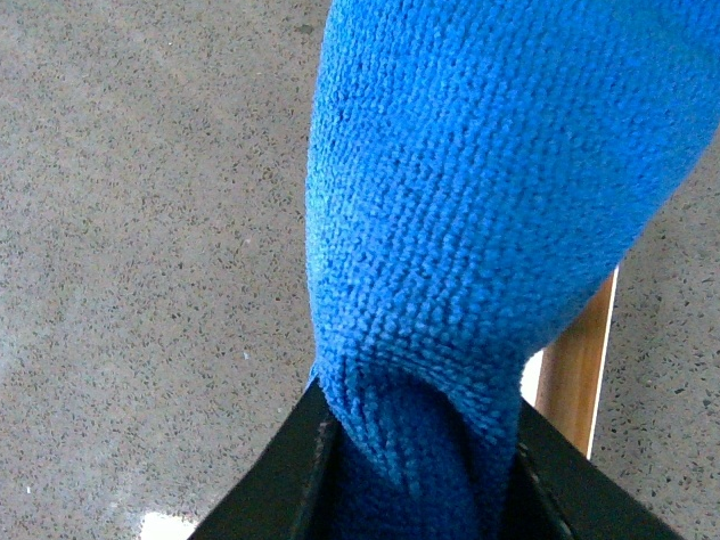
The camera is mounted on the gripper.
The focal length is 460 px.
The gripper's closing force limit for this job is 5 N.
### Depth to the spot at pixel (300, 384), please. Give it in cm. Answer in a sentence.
Its depth is about 24.9 cm.

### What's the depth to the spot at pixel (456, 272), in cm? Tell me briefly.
Maybe 6.6 cm.

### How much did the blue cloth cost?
The photo can't show what the blue cloth cost.

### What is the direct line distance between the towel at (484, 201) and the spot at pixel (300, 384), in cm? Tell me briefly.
Close to 20.1 cm.

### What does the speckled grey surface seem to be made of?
It seems to be made of stone or a stone-like material.

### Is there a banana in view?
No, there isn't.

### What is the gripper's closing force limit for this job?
The closing force limit is 5 N.

